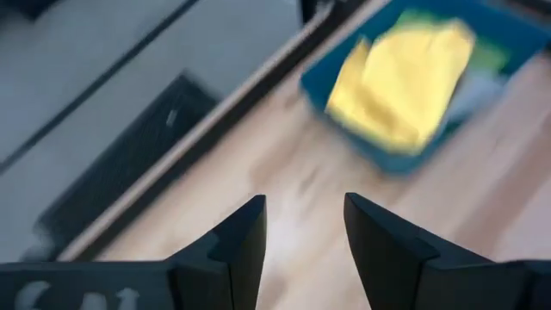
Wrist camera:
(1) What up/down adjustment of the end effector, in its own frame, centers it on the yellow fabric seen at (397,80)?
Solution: 3.0 centimeters up.
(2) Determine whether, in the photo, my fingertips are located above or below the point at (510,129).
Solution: Below.
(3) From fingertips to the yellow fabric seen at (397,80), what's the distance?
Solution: About 27.4 centimeters.
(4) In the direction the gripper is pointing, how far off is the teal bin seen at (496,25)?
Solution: About 30.8 centimeters.
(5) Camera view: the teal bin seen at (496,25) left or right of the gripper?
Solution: Right.
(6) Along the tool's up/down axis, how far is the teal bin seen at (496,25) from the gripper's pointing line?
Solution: 9.6 centimeters up.
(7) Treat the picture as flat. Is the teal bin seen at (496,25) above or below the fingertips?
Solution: Above.
